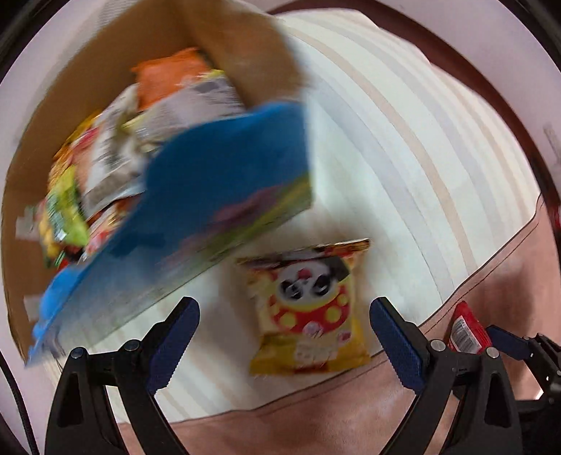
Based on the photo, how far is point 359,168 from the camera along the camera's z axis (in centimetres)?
12.9

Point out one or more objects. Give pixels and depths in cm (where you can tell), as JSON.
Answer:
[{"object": "cardboard box", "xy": [224, 185]}, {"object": "yellow panda snack bag", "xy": [307, 308], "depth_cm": 11.9}]

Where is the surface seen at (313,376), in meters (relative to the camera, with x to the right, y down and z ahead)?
(0.022, 0.103, 0.127)

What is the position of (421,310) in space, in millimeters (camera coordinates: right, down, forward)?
(93, 54, 117)

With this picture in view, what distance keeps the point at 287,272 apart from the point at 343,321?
0.044 metres

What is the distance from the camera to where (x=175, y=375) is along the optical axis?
141 mm

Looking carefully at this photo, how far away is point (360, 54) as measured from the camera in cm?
13.2

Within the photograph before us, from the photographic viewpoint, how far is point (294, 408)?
0.424 feet

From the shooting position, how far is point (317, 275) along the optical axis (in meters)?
0.120

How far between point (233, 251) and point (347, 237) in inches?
2.75

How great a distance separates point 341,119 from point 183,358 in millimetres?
210

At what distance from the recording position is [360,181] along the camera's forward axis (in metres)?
0.129

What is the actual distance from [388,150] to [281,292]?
0.365 feet

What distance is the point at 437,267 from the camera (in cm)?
11.8

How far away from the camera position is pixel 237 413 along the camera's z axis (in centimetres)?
13.7
